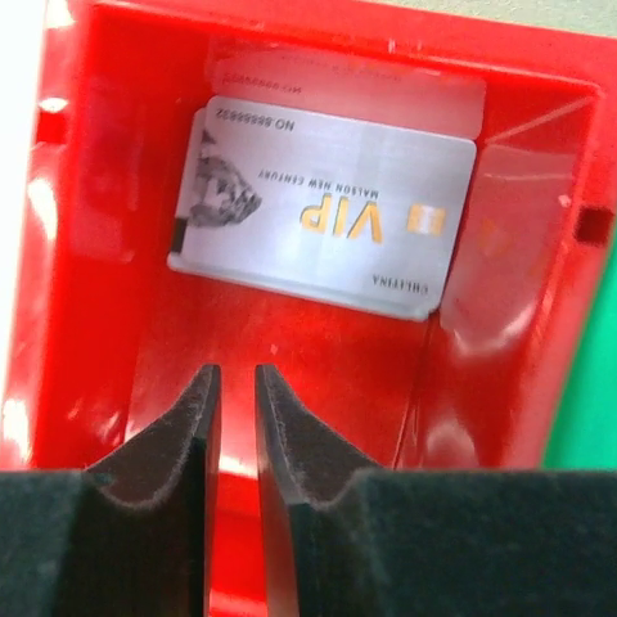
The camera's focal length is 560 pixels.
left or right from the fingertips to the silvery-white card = right
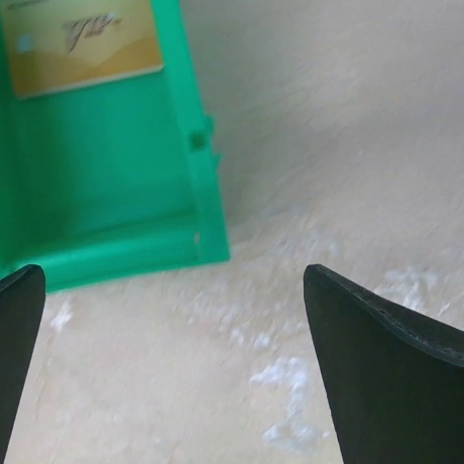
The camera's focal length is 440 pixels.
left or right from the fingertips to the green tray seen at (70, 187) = left
